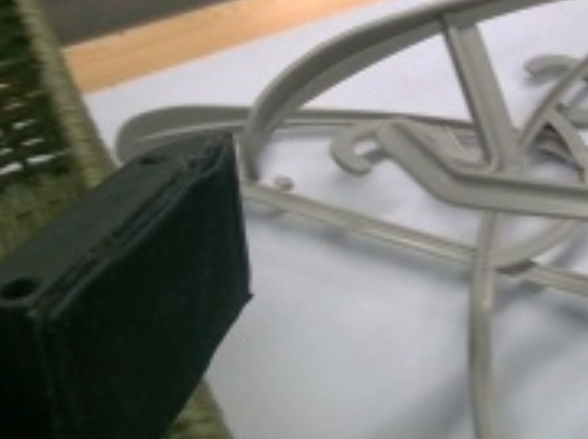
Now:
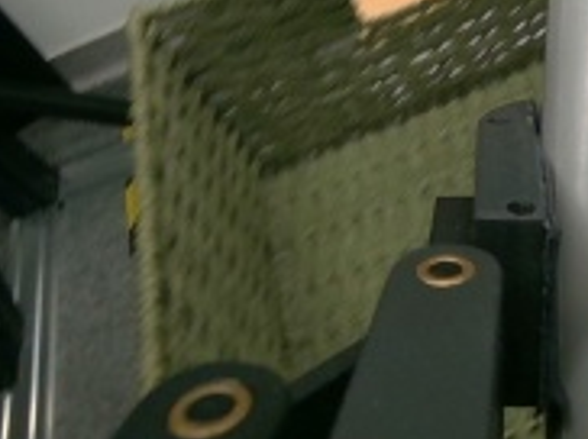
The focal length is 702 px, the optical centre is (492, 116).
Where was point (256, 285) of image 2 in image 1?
out of view
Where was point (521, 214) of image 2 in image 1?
on the gripper
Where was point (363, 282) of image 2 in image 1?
out of view
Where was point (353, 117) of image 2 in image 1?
out of view
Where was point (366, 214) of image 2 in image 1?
out of view
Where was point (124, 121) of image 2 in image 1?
out of view
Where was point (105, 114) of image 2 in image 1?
out of view
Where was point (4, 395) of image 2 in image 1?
out of view
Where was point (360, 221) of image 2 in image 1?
out of view
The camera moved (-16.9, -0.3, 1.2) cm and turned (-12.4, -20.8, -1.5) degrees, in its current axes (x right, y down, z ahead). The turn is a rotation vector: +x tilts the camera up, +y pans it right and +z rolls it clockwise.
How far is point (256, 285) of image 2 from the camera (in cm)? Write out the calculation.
In image 1: out of view, so can't triangulate
Estimated depth ≈ 30.2 cm
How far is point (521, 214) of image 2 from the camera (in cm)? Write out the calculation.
In image 1: it moves with the camera, so can't triangulate
Estimated depth ≈ 8.1 cm
